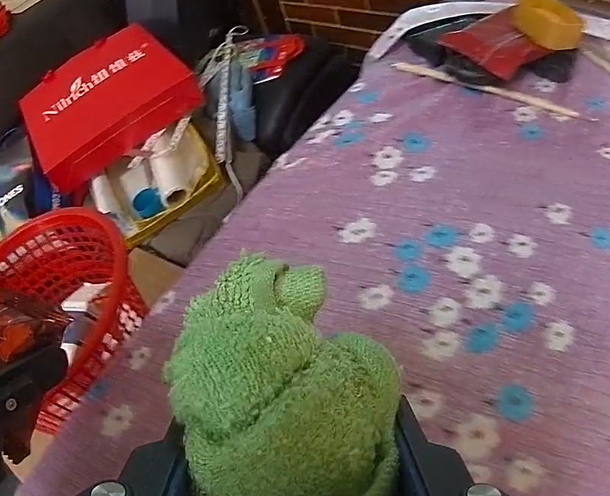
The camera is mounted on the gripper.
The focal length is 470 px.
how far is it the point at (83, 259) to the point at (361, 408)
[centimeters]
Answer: approximately 39.8 centimeters
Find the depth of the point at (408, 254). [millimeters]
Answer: approximately 313 millimeters
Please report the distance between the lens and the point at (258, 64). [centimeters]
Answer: approximately 102.2 centimeters
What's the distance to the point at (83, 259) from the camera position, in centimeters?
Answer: approximately 41.8 centimeters
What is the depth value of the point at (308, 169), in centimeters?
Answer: approximately 38.4 centimeters
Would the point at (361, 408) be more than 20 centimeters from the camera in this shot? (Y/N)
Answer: N
